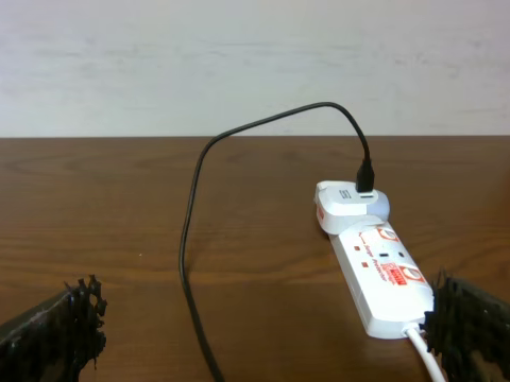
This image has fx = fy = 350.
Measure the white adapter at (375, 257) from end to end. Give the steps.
True size: about 15.2 cm
Edge pixels: (343, 181), (407, 330)
Apparent size = sqrt((407 - 343)^2 + (330 - 181)^2) = 162 px
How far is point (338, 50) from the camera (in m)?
0.561
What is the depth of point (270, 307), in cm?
29.9
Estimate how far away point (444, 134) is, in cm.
65.0
